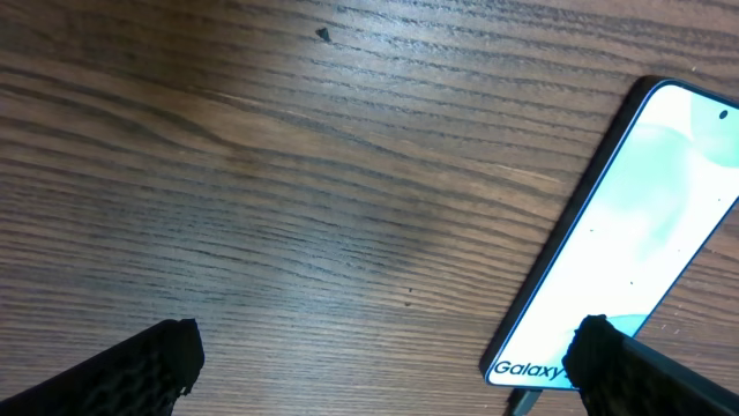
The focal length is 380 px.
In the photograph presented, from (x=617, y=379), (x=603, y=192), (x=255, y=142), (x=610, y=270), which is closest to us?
(x=617, y=379)

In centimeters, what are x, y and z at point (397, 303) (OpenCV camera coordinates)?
(1.2, 4.2, 16.6)

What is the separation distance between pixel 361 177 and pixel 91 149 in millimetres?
86

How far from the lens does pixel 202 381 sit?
0.166m

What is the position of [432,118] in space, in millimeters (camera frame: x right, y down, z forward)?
(22, -31, 131)

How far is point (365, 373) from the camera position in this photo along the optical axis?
183 mm

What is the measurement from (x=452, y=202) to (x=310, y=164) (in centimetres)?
5.7

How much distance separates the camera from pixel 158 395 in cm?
8.2

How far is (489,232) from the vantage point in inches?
6.20

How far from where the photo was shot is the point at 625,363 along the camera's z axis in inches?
2.96

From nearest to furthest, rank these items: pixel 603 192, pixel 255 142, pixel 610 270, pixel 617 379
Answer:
pixel 617 379 < pixel 255 142 < pixel 603 192 < pixel 610 270

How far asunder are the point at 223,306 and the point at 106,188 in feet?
0.199

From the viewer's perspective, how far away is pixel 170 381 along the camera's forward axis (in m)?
0.084

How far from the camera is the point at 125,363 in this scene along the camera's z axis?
69 mm

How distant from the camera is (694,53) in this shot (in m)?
0.138

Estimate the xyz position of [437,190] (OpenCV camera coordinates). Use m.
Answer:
(0.025, -0.007, 0.144)

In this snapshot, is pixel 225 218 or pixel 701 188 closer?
pixel 225 218

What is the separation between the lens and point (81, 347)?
14.6 cm

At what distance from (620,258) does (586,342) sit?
101 mm

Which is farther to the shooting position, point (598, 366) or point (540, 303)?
point (540, 303)

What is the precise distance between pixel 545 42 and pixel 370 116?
64 millimetres

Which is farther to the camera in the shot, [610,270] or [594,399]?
[610,270]

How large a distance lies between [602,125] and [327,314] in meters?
0.135
